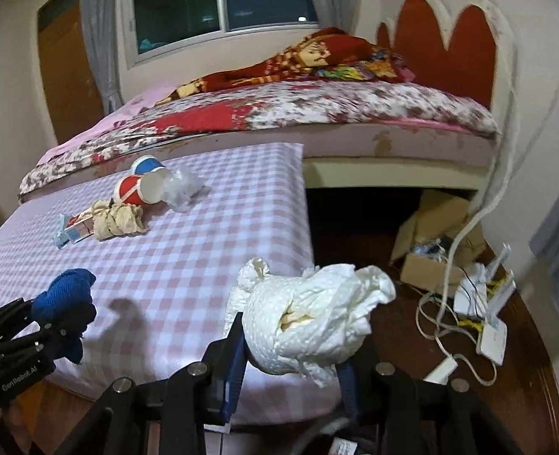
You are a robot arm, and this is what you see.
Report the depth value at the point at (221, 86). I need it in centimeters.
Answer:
About 128.4 cm from the camera.
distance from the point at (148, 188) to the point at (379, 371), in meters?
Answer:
Best guess: 0.397 m.
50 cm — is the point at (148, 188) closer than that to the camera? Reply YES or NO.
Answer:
YES
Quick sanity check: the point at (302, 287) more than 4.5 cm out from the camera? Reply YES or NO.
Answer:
YES
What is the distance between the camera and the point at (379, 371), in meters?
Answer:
0.069 m.
